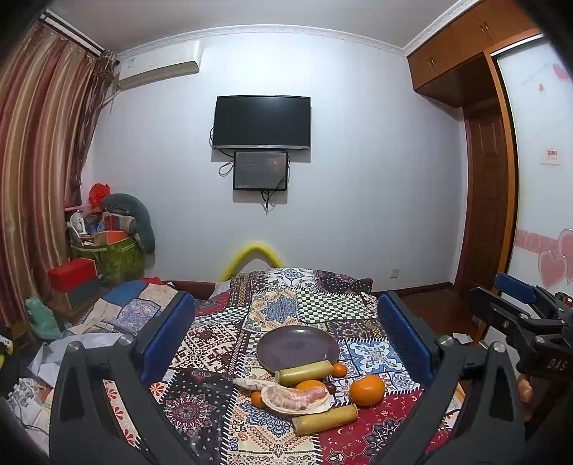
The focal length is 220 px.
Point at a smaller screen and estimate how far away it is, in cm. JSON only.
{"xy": [261, 170], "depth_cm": 154.0}
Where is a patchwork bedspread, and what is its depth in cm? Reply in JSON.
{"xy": [286, 304], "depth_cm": 69.4}
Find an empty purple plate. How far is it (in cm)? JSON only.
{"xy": [297, 347], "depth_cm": 49.2}
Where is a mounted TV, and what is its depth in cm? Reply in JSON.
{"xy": [261, 121], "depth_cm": 148.0}
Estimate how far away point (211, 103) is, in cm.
147.9
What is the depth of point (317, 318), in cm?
64.5
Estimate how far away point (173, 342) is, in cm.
7.9
